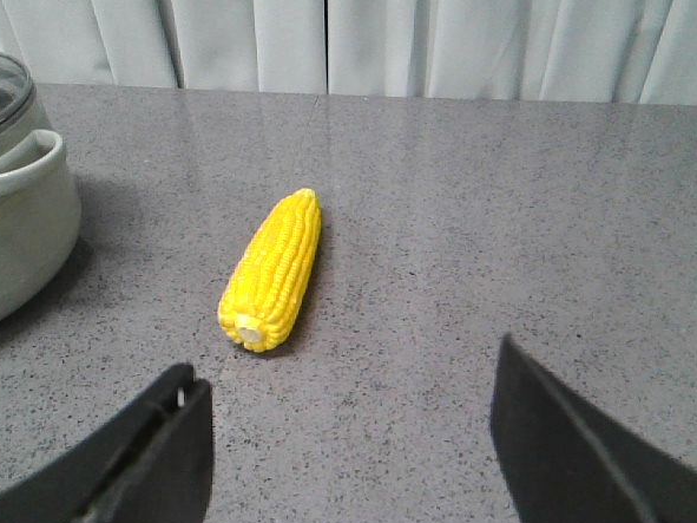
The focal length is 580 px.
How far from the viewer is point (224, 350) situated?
395mm

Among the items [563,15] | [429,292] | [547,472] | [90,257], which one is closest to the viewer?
[547,472]

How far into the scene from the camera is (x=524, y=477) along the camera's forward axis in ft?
0.333

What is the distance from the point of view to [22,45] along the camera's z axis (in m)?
0.739

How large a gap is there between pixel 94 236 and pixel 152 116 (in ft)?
0.814

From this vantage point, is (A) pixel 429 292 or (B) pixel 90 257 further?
(B) pixel 90 257

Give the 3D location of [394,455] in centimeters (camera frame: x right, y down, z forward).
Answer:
(2.6, 10.9, 33.3)

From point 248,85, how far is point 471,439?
0.573m

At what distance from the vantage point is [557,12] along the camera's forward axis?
2.179 feet

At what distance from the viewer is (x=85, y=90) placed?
0.754 m

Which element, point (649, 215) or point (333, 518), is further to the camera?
point (649, 215)

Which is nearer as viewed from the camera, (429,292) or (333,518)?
(333,518)

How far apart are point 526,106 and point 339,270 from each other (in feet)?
1.291

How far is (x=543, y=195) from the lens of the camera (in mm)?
553

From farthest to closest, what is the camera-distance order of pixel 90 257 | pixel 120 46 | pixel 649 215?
pixel 120 46 → pixel 649 215 → pixel 90 257

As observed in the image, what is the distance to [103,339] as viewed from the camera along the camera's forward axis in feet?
1.317

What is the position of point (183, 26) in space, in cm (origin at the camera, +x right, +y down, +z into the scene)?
(-20.4, -29.0, 70.8)

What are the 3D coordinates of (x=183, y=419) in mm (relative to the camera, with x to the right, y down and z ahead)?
(-28, 27, 99)

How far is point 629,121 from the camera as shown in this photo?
26.85 inches

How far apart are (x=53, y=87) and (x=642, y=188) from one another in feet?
2.346

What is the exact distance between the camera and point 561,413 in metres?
0.089

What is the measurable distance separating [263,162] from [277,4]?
0.217m
